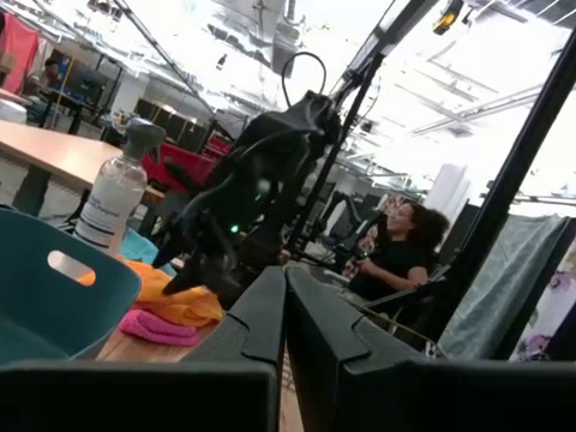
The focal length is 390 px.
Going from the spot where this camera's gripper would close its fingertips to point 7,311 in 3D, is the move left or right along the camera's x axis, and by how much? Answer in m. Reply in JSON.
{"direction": "left", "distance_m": 0.307}

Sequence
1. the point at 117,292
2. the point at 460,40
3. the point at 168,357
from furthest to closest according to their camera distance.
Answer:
the point at 460,40 → the point at 168,357 → the point at 117,292

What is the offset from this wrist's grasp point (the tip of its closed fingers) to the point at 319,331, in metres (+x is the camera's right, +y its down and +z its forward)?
(0.006, 0.001, -0.039)

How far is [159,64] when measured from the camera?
5.317m

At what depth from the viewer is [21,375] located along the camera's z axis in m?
0.033

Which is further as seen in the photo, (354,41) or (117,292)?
(354,41)

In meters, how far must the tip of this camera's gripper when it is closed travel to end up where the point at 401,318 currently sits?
0.761

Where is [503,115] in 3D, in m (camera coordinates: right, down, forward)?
(2.447, -1.145, 4.665)

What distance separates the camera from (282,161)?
1.555ft

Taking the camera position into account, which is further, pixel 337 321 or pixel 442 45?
pixel 442 45

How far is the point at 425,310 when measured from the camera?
2.602ft

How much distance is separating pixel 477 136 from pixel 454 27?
180.4cm

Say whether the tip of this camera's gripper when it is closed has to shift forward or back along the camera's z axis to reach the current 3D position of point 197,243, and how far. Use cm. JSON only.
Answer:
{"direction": "forward", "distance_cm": 34.5}

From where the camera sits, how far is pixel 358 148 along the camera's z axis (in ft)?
18.392

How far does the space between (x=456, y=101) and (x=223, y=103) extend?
9.904ft

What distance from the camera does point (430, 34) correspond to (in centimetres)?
395.6

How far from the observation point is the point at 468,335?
10.643 ft

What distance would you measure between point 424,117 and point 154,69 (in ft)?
12.381

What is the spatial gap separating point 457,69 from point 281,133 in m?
4.579

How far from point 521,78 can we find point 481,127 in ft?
3.315

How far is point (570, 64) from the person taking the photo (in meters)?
0.773

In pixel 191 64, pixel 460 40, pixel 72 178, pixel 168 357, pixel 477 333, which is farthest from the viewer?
pixel 191 64

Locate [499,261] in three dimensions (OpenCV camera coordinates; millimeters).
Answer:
(1757, 377, 3397)

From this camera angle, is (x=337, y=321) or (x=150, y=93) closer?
(x=337, y=321)

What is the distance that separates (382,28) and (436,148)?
2.969 metres

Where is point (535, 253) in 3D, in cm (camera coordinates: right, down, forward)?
(179.2, 27.6, 297.8)

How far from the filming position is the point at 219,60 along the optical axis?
537.7 cm
